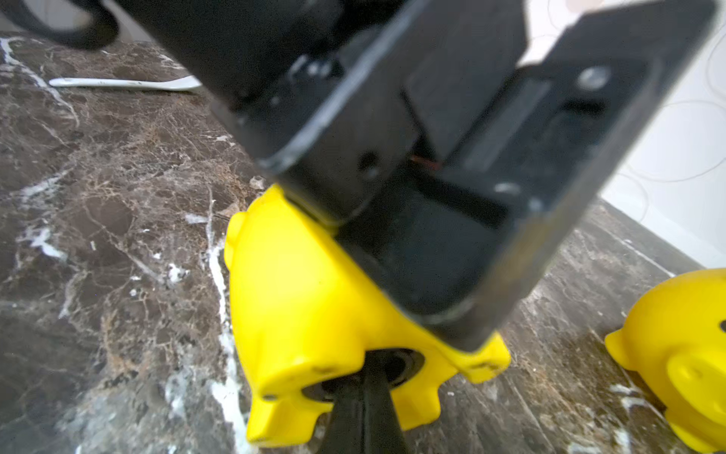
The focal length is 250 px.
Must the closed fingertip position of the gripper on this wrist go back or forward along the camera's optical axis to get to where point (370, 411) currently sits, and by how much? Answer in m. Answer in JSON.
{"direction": "back", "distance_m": 0.028}

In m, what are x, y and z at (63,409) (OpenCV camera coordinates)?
(-0.123, 0.071, 0.104)

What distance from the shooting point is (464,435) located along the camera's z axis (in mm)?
137

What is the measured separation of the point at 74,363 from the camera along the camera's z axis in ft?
0.374

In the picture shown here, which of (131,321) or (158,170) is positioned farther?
(158,170)

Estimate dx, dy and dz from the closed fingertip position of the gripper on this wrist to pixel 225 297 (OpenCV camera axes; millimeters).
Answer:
(-81, -11, 55)

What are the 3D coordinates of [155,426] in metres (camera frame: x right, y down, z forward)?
(-0.088, 0.080, 0.108)

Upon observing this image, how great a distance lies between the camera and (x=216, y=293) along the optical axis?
151 mm

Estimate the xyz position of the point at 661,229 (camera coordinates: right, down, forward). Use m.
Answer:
(0.469, 0.005, 0.395)

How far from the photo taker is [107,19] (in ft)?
0.167

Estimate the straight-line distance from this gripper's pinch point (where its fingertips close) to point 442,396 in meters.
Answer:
0.080

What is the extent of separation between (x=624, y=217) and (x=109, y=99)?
2.168ft

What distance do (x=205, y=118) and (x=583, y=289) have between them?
40.7cm

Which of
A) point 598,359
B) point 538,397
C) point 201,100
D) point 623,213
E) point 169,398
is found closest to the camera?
point 169,398

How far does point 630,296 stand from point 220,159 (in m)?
0.418

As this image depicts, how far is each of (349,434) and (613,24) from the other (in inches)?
3.75

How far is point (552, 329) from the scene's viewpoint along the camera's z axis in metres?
0.201

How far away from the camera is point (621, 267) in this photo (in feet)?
0.944

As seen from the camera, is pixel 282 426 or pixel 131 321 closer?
pixel 282 426

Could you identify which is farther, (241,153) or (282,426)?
(241,153)

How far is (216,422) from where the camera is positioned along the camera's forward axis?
4.48 inches

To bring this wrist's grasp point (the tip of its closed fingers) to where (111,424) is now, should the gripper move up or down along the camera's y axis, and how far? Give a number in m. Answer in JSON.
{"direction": "down", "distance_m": 0.026}

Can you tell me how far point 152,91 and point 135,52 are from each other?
97mm

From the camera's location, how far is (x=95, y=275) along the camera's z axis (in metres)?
0.139

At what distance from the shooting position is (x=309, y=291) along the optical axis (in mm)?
69

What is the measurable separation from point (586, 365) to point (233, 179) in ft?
1.006

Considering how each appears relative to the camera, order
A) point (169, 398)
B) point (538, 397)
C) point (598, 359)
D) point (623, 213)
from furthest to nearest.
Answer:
point (623, 213), point (598, 359), point (538, 397), point (169, 398)
